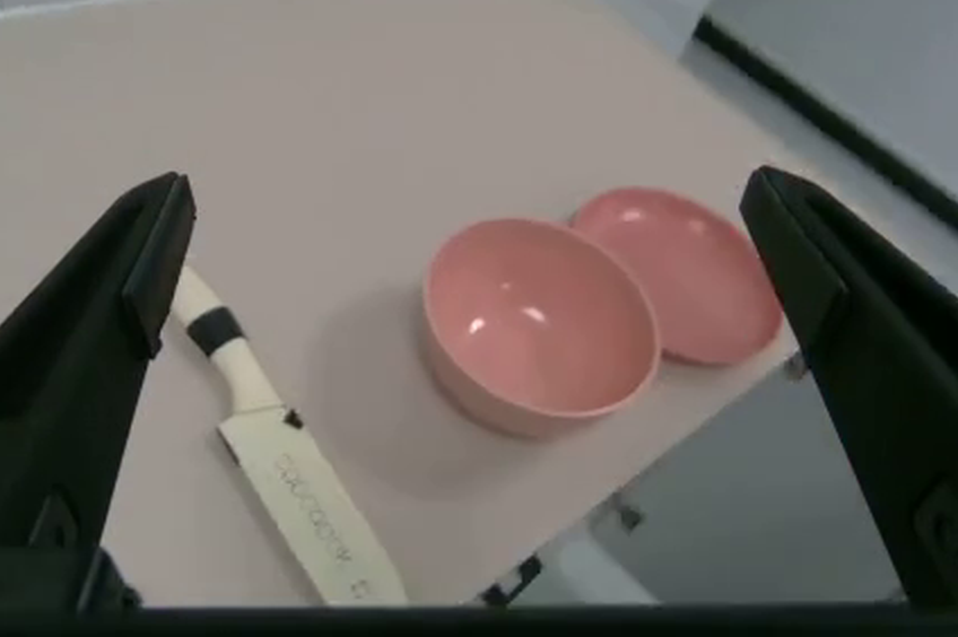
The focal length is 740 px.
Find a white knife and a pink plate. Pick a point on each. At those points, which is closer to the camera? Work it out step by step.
White knife: pixel (279, 475), depth ≈ 41.0 cm
Pink plate: pixel (678, 276), depth ≈ 60.3 cm
Compare the depths: 41.0 < 60.3
Closer: white knife
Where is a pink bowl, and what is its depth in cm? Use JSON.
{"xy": [536, 321], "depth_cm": 51.7}
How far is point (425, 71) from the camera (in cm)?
71.9
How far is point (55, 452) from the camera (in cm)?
8.0
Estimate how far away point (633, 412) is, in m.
0.504
